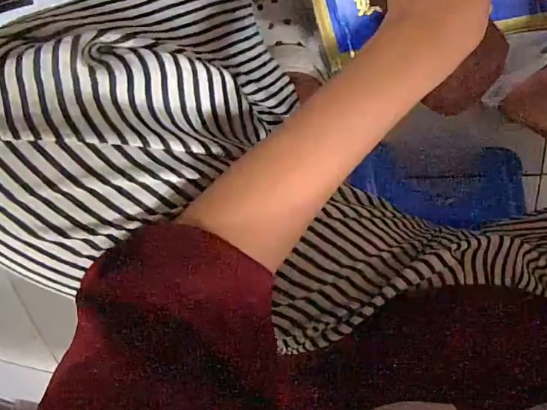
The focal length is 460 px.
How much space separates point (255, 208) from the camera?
0.225 metres

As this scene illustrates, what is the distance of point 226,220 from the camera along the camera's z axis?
0.226 meters

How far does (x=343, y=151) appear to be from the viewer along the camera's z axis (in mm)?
228

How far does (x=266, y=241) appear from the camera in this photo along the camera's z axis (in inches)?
9.14

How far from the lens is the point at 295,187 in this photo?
0.742 ft
